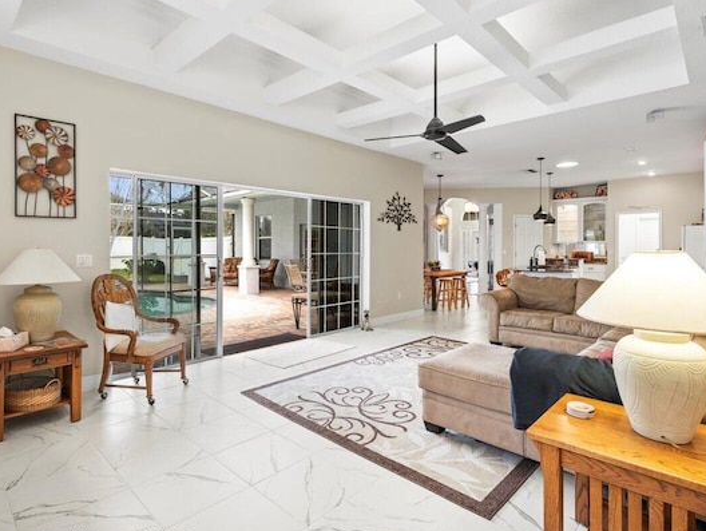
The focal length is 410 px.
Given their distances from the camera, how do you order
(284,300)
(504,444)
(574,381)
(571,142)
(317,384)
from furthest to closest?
(284,300), (571,142), (317,384), (504,444), (574,381)

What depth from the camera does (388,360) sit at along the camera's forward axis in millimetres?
4693

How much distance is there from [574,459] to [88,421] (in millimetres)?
3200

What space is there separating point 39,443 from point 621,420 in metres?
3.35

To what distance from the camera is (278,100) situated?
4503 millimetres

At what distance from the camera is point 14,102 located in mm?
3258

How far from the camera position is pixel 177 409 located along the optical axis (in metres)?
3.34

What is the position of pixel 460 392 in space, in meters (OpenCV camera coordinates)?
(0.69, 0.80, 2.67)

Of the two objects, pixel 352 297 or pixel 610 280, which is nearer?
pixel 610 280

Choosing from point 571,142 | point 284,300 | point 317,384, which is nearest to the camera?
point 317,384

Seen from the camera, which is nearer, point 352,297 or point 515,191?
point 352,297

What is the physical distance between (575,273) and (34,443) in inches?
359

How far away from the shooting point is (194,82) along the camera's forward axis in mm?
3974

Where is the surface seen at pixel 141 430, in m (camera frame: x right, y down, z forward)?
(-1.49, 1.15, 2.98)

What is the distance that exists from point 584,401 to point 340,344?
387 centimetres

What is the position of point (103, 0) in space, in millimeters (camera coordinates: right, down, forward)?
(-2007, -2135, 3243)

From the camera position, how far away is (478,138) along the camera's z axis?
224 inches

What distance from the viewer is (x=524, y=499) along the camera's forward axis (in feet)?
7.13

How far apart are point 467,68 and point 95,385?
4.75m

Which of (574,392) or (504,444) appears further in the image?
(504,444)

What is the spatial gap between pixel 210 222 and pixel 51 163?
5.12ft

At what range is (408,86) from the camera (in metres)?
4.65

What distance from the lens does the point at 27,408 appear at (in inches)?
116
